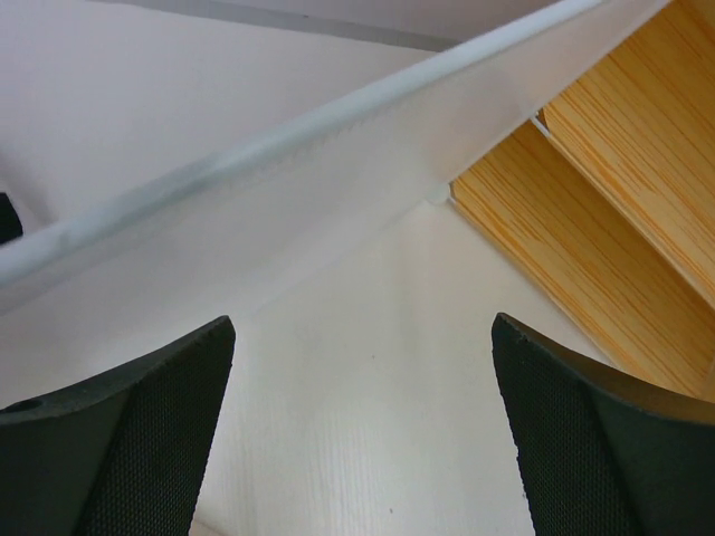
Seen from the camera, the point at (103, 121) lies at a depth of 0.394 m.
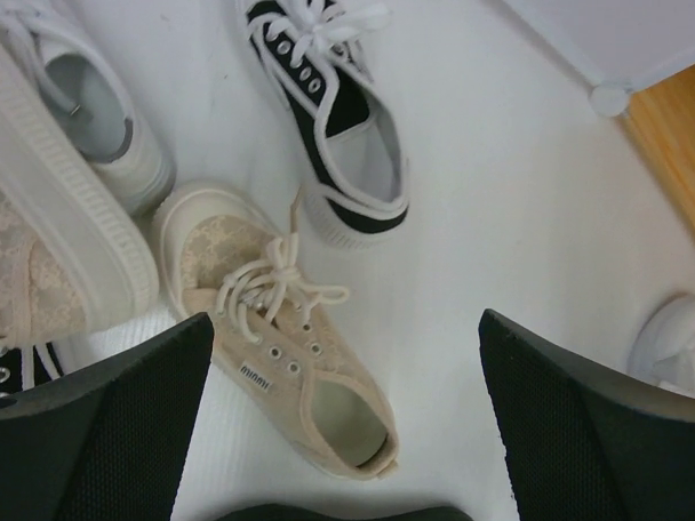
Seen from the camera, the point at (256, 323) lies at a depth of 0.295 m.
